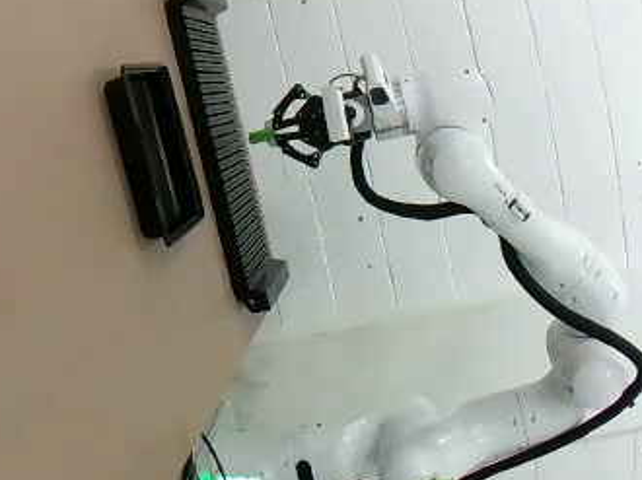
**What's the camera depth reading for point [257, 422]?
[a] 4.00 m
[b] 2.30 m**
[b] 2.30 m

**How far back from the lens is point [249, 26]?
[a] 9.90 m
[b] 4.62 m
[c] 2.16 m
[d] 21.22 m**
[c] 2.16 m

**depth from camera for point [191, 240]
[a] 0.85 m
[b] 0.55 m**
[a] 0.85 m

